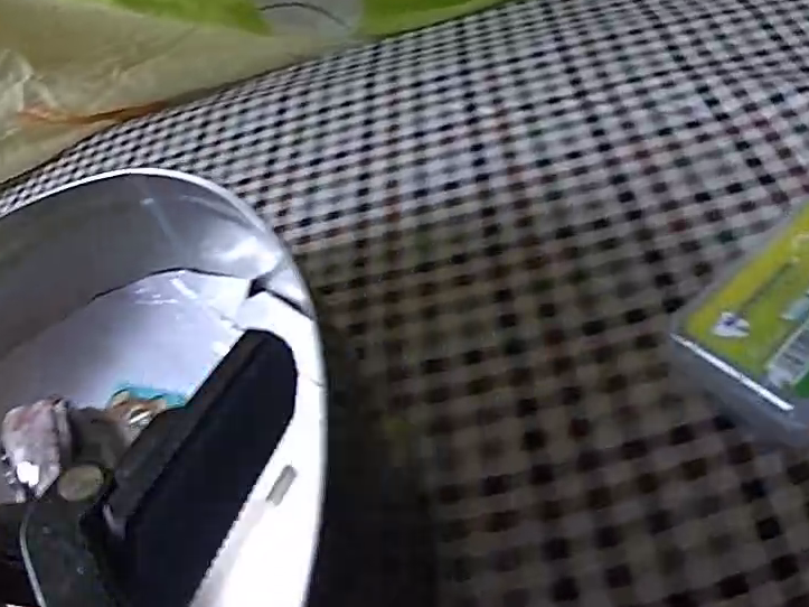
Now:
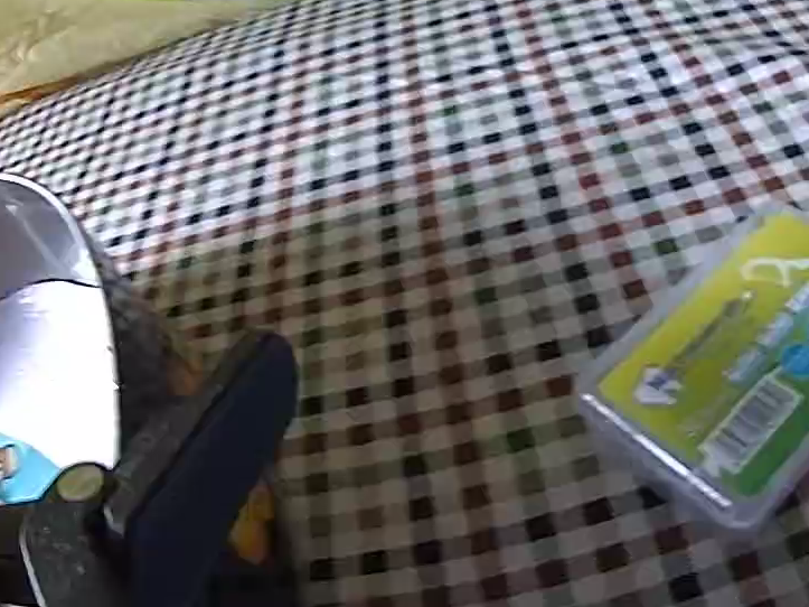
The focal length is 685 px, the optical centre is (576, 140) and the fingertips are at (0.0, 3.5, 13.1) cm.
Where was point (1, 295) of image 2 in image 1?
[114, 286]
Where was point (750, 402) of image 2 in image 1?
[802, 333]
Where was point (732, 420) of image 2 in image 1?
[789, 346]
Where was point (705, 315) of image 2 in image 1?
[763, 274]
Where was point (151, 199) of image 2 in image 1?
[259, 207]
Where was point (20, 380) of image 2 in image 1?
[141, 357]
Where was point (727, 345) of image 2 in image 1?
[782, 295]
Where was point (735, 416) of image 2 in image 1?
[792, 343]
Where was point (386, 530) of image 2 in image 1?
[503, 459]
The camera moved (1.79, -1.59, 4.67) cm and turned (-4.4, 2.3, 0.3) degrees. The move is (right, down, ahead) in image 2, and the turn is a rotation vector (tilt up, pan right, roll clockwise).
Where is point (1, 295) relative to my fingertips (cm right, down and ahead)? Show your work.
Match in image 1: (114, 286)
Lens distortion: too large to triangulate
Estimated depth ≈ 19.3 cm
Right of the camera ≈ -22.6 cm
Down from the camera ≈ 6.1 cm
From the fingertips = (right, down, depth) − fingertips = (-22.6, 6.1, 19.3) − (0.0, 3.5, 13.1) = (-22.6, 2.6, 6.2) cm
Between the fingers? no
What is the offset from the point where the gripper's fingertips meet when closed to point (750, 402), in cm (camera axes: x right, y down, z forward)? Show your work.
Match in image 1: (802, 333)
Lens distortion: significant, but it mostly cancels in the depth
Without the rotation = (802, 333) rotated by (4.4, -2.3, -0.3) degrees = (769, 274)
Parallax in y = 274 − 402 = -128 px
Pixels from centre = 274 − 140 = 134 px
Depth = (focal length × move down − pixels from centre × move ahead) ÷ parallax = (685 × (-1.59) − 134 × 4.67) ÷ (-128) = (-1089.15 − 625.78) ÷ (-128) = -1714.93 ÷ (-128) = 13.4 cm
Right of the camera ≈ 3.7 cm
Down from the camera ≈ 5.5 cm
From the fingertips = (right, down, depth) − fingertips = (3.7, 5.5, 13.4) − (0.0, 3.5, 13.1) = (3.7, 2.0, 0.3) cm
Between the fingers? no
